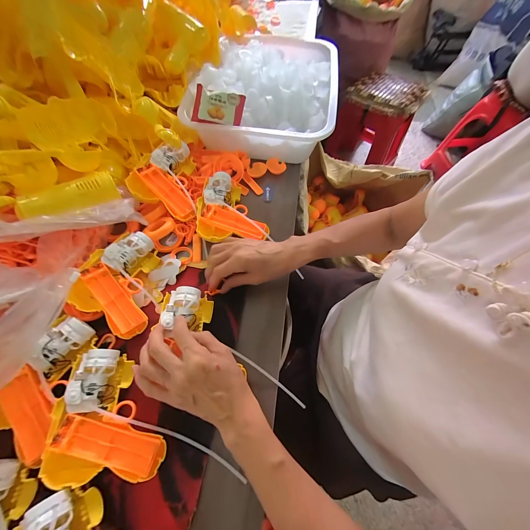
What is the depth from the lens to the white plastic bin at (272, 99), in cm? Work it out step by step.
Edges: (178, 107), (337, 107)
Physical size across the view ≈ 36.1 cm
Size in the image = 337 − 178 = 159 px
Focal length ≈ 240 px
Distance = focal length × physical size / size in the image = 240 × 36.1 / 159 = 54.5 cm
